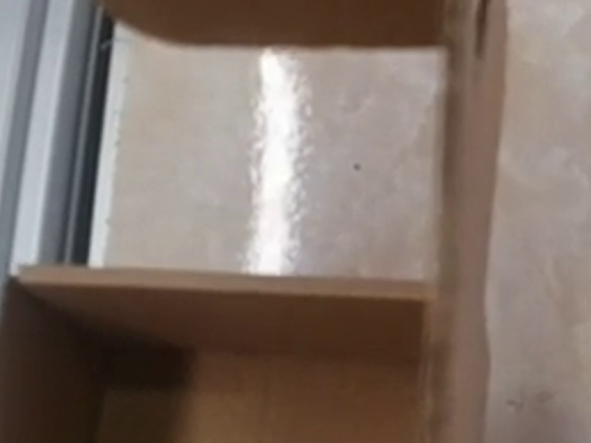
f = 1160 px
Please tell me the depth of the point at (347, 147) as seen from the camera.
A: 166.1 cm
B: 77.2 cm
C: 35.9 cm

C

Please tell me the depth of the point at (147, 106) as seen from the camera.
A: 38.7 cm
B: 67.8 cm
C: 22.1 cm
D: 12.6 cm

A

what is distance of the point at (154, 231) to the camera
A: 36.9 cm
B: 77.0 cm
C: 53.3 cm
D: 25.6 cm

A

Camera-to-point at (352, 229) range?
A: 23.1 cm
B: 15.3 cm
C: 34.9 cm

C

